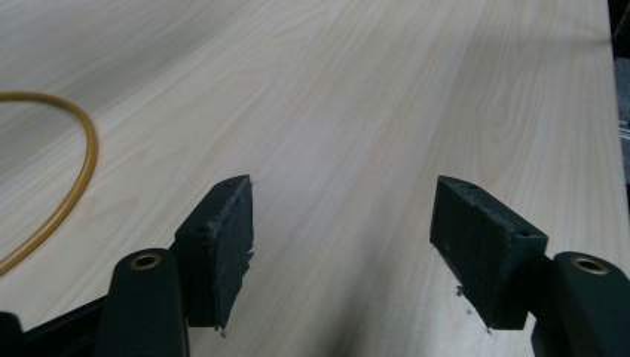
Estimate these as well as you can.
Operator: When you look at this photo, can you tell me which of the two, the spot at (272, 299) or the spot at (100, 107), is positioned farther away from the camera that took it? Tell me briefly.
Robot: The spot at (100, 107), it's more distant.
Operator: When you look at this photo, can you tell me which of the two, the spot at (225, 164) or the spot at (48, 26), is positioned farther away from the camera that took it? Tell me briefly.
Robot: The spot at (48, 26), it's more distant.
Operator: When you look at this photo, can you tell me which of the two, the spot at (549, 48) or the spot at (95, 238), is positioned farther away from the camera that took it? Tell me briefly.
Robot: The spot at (549, 48), it's more distant.
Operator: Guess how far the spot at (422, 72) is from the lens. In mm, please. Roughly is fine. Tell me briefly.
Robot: 246 millimeters from the camera.
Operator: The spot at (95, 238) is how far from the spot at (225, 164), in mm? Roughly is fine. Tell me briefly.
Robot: 75 millimeters
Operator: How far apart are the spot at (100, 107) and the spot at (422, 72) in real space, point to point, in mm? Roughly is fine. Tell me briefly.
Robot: Roughly 235 millimeters.
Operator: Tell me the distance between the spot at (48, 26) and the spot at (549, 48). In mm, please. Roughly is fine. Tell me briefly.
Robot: Just about 437 millimeters.
